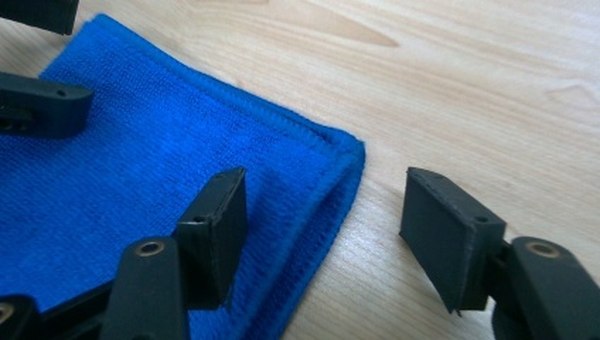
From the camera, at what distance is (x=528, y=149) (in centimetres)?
11.6

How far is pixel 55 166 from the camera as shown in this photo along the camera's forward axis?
0.112m

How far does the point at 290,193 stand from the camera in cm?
9.5

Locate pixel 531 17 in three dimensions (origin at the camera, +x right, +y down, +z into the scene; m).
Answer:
(0.105, -0.069, 0.138)

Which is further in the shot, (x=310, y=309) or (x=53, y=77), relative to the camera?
(x=53, y=77)

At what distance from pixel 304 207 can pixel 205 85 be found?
0.066 m

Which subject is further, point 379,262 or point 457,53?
point 457,53

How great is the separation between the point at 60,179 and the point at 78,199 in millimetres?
13

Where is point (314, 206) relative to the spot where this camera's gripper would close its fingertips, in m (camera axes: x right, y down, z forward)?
(-0.004, 0.004, -0.020)

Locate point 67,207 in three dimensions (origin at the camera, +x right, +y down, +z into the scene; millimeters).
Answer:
(-79, 13, 104)

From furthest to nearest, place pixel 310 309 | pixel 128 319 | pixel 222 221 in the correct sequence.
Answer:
pixel 310 309
pixel 222 221
pixel 128 319

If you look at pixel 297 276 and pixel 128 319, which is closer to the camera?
pixel 128 319

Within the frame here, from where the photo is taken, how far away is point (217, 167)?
0.341 ft

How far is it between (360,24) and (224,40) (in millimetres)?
68

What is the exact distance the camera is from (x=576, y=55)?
128 mm

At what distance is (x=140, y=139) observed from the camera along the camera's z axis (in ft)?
0.376

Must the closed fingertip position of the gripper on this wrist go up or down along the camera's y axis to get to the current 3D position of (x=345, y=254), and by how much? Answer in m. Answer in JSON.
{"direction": "down", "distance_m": 0.024}

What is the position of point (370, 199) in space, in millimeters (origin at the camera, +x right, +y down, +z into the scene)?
(27, 11, 116)

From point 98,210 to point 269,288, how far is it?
0.064 metres

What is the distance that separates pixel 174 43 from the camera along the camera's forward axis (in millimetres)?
158

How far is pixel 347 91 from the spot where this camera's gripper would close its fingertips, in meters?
0.048

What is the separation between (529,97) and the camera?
12.4 centimetres

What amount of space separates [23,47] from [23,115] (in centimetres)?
9.1

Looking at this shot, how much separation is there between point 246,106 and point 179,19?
0.089 m

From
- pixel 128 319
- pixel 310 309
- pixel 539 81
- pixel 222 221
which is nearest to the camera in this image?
pixel 128 319

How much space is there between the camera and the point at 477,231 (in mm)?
65

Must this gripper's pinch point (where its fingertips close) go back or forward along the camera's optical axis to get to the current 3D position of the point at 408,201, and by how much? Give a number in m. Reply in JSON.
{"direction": "back", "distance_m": 0.023}
